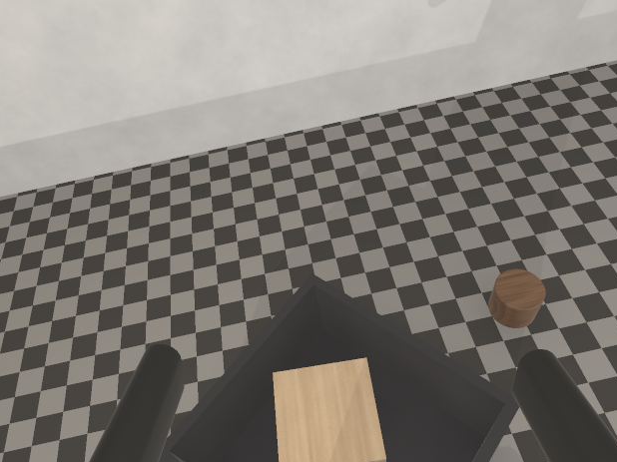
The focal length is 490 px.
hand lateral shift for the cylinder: right 10.5 centimetres
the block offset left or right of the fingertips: left 0.1 centimetres
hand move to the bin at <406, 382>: right 4.4 centimetres, down 10.6 centimetres and forward 12.2 centimetres
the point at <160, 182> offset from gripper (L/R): left 13.3 centimetres
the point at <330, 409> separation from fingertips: 11.8 centimetres
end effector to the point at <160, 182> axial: 29.1 centimetres
